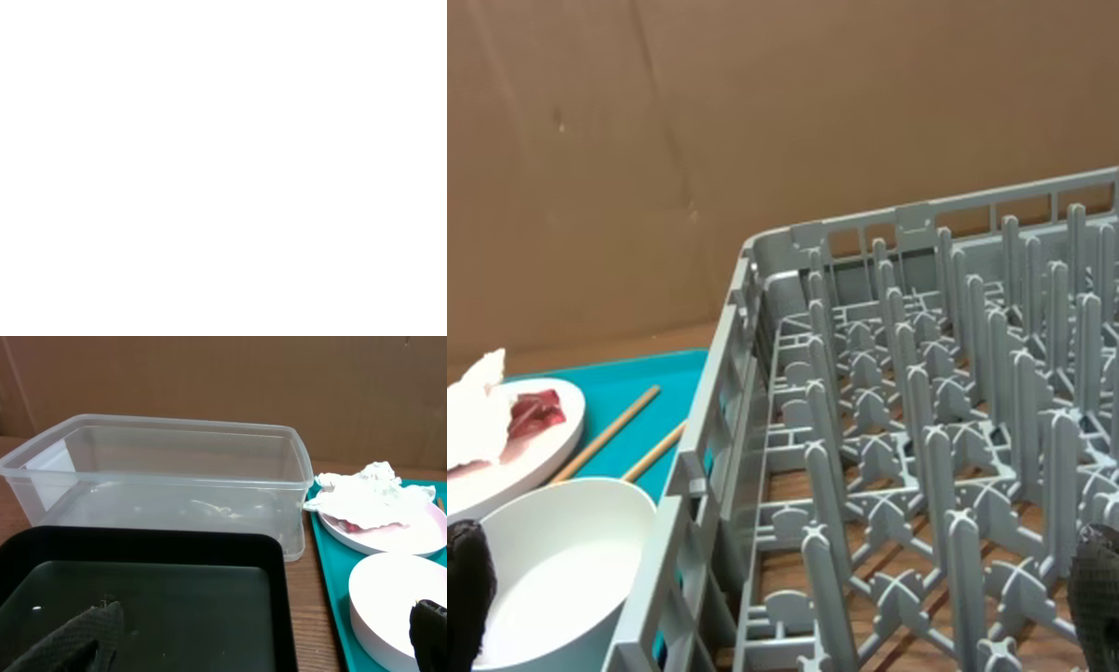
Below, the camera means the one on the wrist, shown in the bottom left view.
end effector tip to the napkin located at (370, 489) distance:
364 millimeters
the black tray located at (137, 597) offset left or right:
128 millimeters left
